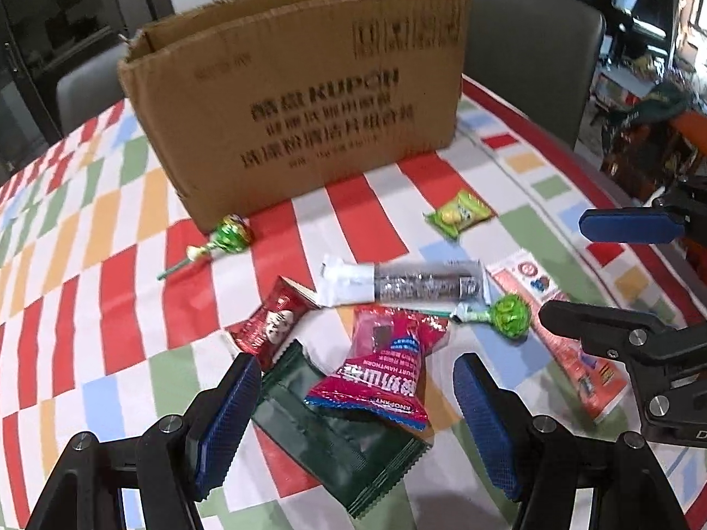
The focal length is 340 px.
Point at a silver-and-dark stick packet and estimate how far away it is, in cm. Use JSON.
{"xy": [404, 279], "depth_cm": 19.7}
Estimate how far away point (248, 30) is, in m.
0.14
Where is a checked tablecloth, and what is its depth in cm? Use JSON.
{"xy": [88, 281], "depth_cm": 23.0}
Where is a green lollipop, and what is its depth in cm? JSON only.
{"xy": [508, 316], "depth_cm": 17.2}
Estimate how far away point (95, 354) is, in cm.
19.1
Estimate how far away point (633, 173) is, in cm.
41.3
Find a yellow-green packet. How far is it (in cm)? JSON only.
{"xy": [459, 213], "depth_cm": 22.1}
